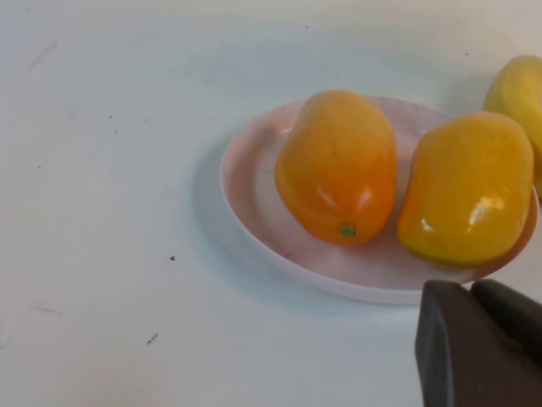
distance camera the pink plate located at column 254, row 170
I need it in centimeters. The depth is 34.2 cm.
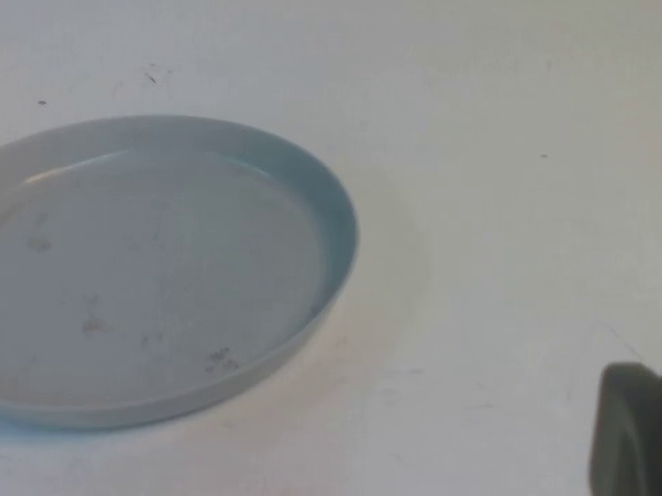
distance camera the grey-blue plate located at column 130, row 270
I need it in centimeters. The depth is 35.1 cm.
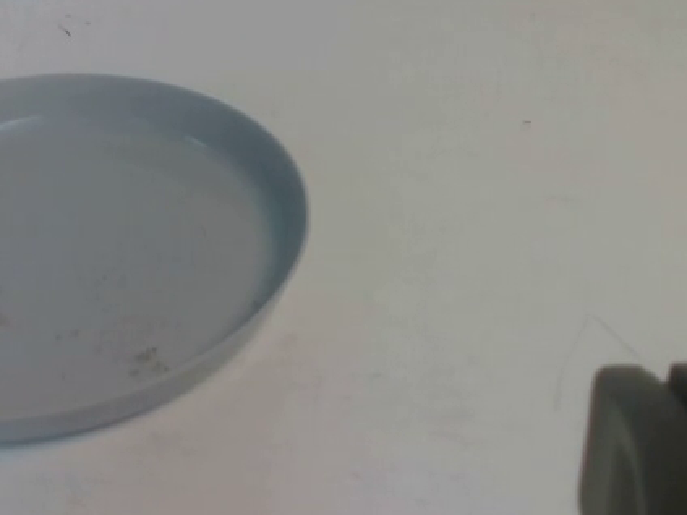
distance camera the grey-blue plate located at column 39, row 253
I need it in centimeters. The depth is 34.5 cm.
